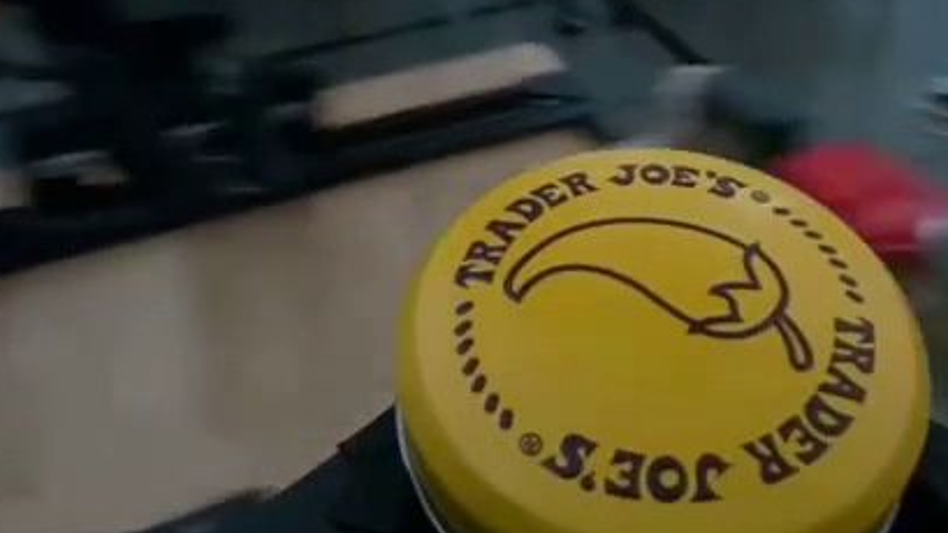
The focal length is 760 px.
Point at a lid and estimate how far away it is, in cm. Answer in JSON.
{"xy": [664, 378], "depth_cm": 6.4}
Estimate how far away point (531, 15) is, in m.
2.743
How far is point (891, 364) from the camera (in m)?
0.066
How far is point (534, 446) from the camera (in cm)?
6.1
